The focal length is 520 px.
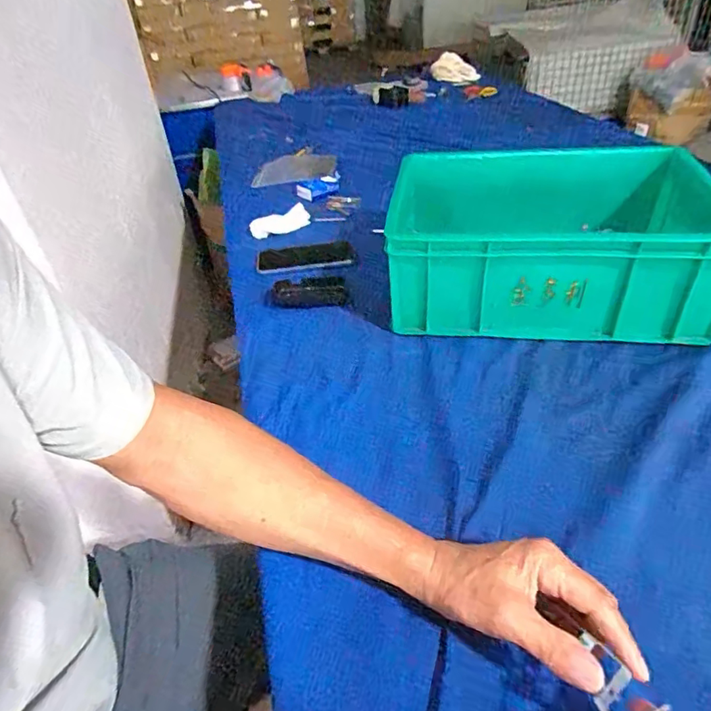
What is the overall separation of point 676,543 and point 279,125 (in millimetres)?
1727

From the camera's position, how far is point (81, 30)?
1228mm

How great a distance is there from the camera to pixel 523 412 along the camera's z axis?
63.9cm

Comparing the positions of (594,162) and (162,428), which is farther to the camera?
(594,162)

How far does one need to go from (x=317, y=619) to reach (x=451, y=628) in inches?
4.23

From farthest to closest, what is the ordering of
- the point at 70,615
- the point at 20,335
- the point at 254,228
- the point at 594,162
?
the point at 254,228
the point at 594,162
the point at 70,615
the point at 20,335

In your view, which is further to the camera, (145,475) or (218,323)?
(218,323)

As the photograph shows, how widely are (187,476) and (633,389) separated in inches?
19.52

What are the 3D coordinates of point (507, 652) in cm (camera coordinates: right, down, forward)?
(11.0, 21.5, 37.3)

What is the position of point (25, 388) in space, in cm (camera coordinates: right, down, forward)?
(-18.2, 1.8, 28.1)

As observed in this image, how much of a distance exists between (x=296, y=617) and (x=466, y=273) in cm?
41.9

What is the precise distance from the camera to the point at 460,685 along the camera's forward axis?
1.222ft

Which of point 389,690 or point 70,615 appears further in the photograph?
point 389,690

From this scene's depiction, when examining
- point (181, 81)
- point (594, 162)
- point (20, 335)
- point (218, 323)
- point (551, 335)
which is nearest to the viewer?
point (20, 335)

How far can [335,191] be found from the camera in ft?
3.66

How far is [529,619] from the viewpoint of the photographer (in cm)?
32.8

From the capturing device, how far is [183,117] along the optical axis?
193.7cm

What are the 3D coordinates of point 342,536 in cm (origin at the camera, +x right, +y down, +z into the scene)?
(-1.0, 13.5, 38.5)

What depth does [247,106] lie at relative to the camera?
1.86 meters

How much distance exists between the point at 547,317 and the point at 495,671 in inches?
16.34

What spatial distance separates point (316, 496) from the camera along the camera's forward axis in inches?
15.32

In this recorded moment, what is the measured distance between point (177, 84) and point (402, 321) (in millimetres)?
2190

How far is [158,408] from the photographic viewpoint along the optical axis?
1.244 ft
